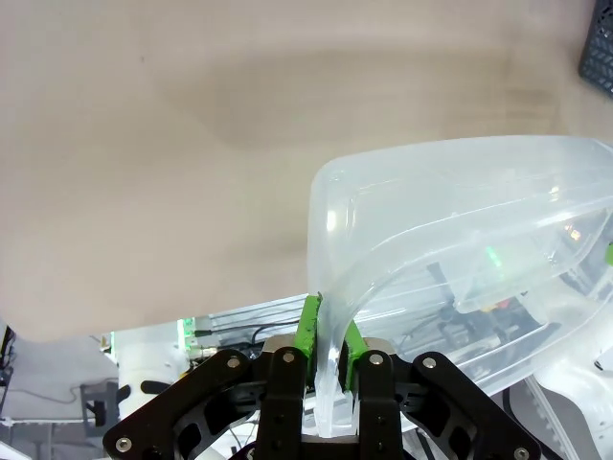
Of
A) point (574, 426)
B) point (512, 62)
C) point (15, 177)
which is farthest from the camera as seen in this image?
point (574, 426)

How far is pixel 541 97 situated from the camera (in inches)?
14.06

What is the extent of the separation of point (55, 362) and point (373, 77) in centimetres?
242.0

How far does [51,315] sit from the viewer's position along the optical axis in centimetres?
37.7

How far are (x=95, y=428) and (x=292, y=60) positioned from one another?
8.877ft

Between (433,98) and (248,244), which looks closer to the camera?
(433,98)

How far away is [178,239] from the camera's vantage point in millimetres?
359

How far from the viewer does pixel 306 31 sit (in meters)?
0.25

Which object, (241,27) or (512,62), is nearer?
(241,27)

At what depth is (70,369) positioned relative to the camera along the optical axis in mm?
1804

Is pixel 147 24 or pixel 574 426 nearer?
pixel 147 24

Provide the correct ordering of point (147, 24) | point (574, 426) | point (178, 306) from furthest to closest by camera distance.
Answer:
point (574, 426) > point (178, 306) > point (147, 24)

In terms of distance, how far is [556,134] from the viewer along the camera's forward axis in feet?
1.34

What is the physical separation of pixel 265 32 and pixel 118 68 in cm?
12.4

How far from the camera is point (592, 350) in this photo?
506mm

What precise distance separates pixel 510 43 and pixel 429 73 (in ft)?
0.38

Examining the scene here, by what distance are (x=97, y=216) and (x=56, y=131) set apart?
99 mm

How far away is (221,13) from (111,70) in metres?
0.10

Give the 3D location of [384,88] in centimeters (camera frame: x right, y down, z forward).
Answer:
(7.5, -14.0, 30.7)

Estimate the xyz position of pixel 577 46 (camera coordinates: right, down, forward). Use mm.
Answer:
(364, -254, 312)

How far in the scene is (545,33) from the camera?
0.965 ft

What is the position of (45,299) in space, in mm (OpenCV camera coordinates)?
(-341, 84, 358)

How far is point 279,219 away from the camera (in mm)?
380
